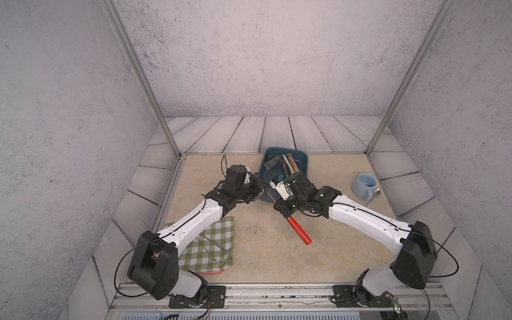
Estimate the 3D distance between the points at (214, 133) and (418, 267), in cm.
104.1
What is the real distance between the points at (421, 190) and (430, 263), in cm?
54.0
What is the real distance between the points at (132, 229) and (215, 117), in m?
0.65
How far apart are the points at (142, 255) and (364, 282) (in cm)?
63.6
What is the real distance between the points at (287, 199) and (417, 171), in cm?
62.2
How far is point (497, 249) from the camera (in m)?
0.58
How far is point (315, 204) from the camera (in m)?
0.57
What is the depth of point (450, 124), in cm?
72.7
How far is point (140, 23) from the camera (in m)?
0.76
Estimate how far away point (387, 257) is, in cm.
84.3
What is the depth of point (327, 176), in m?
1.12
